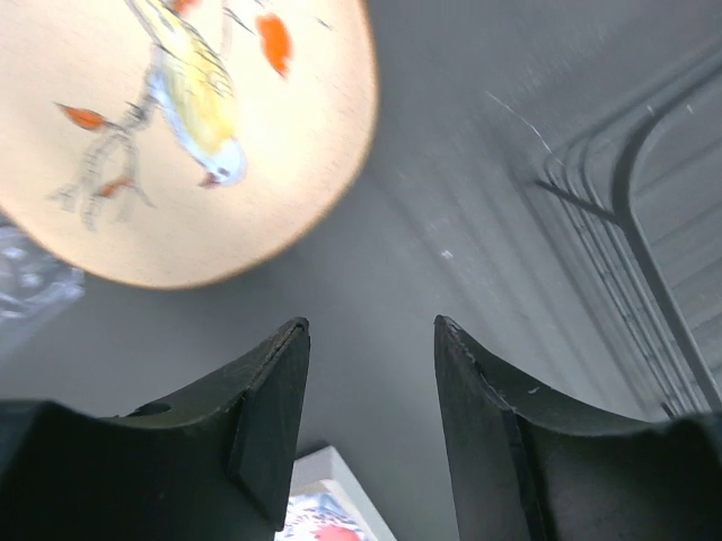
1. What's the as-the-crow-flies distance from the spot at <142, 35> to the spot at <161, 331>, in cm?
roughly 15.7 cm
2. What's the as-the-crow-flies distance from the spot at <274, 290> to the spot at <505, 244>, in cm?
roughly 13.4 cm
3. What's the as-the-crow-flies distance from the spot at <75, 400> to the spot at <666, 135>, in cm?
roughly 37.5 cm
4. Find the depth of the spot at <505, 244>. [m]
roughly 0.248 m
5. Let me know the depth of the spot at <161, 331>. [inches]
roughly 10.2 in
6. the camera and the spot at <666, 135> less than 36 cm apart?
yes
